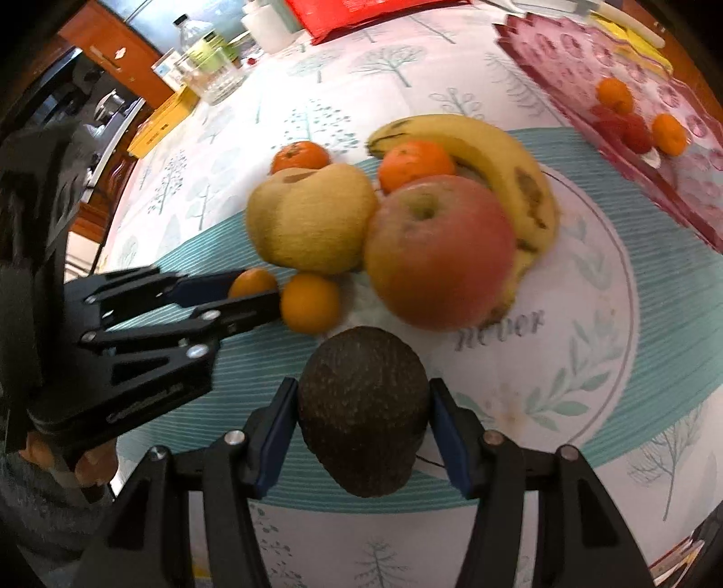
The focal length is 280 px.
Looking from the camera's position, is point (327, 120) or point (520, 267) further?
point (327, 120)

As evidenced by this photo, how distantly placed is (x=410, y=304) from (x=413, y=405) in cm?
3.7

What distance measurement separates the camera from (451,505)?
0.383 ft

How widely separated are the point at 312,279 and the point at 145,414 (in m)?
0.100

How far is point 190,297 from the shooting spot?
142mm

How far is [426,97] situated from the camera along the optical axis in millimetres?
181

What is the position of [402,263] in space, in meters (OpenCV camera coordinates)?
(0.014, -0.017, 0.097)

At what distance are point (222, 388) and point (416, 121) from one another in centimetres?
22.6

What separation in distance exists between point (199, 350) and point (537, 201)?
170 mm

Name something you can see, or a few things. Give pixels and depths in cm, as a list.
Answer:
- yellow box (163, 121): 34.0 cm
- dark avocado (363, 409): 8.6 cm

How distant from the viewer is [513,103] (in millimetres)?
155

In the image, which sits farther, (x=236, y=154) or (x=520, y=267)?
(x=236, y=154)

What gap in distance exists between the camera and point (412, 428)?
0.091 meters

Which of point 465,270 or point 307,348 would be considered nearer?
point 465,270

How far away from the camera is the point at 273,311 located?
0.150m

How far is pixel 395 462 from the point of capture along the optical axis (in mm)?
93

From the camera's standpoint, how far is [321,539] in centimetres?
13.2

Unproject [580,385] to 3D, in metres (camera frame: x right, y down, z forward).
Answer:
(0.116, 0.040, 0.109)
